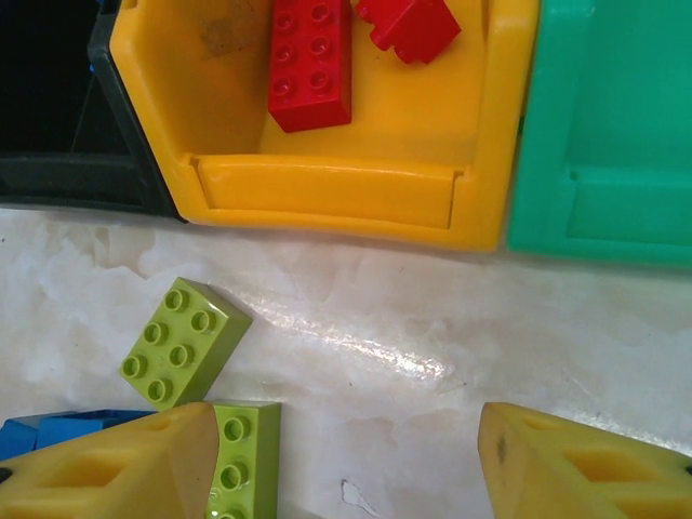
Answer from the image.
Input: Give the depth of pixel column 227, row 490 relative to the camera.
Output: 14.9 centimeters.
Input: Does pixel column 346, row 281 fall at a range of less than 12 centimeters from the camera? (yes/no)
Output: No.
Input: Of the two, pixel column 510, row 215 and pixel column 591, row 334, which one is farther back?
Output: Probably pixel column 591, row 334.
